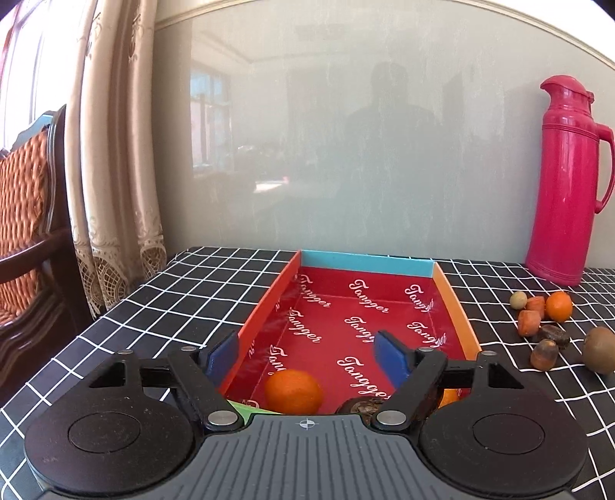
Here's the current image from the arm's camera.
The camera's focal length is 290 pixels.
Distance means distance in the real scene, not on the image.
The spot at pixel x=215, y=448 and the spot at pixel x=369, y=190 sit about 51.5 centimeters from each other.
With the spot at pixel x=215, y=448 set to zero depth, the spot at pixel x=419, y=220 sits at 46.5 centimeters.
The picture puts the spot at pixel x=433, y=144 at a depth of 45.9 centimeters.
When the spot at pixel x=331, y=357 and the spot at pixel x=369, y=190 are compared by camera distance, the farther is the spot at pixel x=369, y=190.
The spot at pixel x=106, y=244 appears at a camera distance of 47.4 centimeters.
